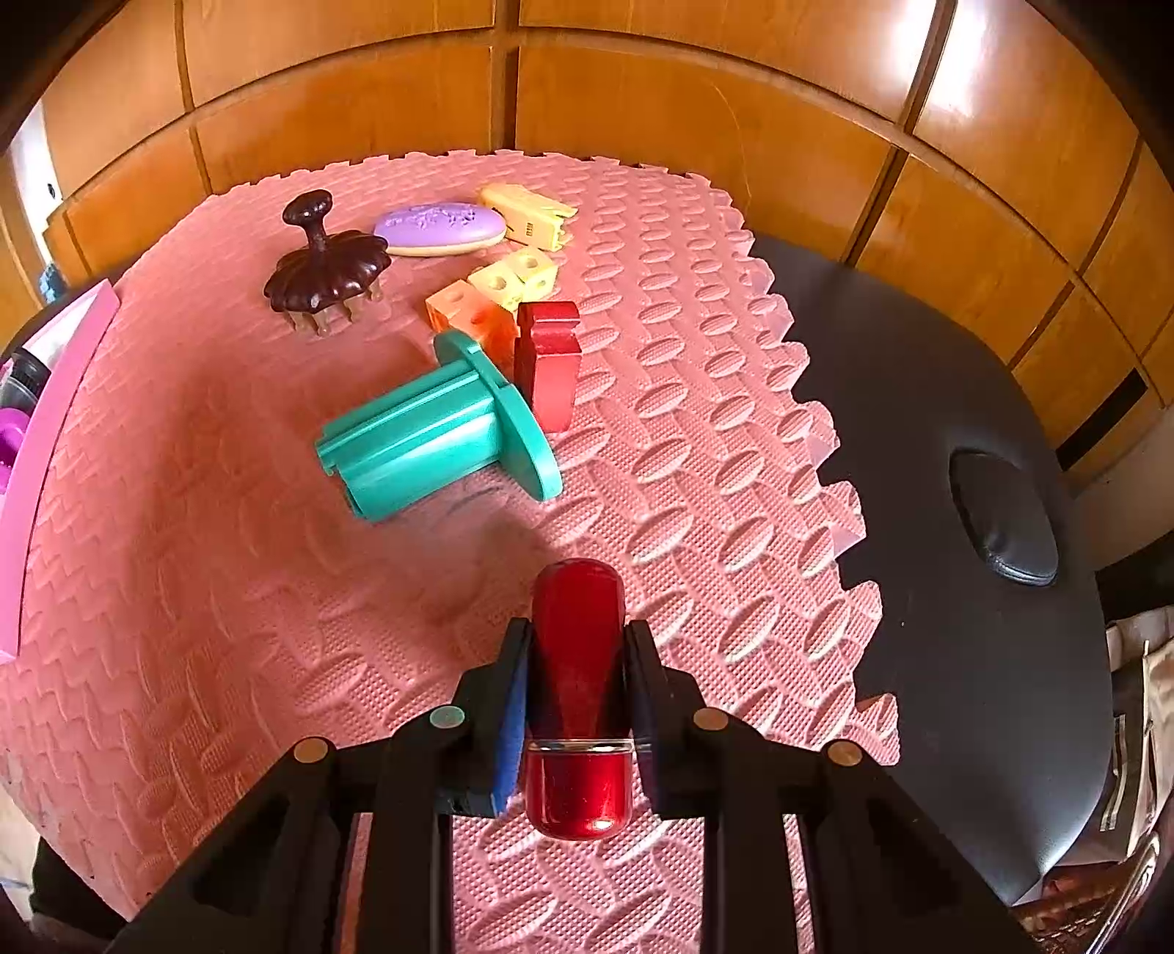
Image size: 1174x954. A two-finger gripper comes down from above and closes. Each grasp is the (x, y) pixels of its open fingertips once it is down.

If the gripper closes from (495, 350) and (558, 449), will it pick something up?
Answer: No

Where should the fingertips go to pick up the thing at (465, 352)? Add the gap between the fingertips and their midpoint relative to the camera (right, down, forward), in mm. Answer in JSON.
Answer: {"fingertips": [[416, 354], [473, 519]], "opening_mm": 80, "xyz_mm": [-48, -31, 150]}

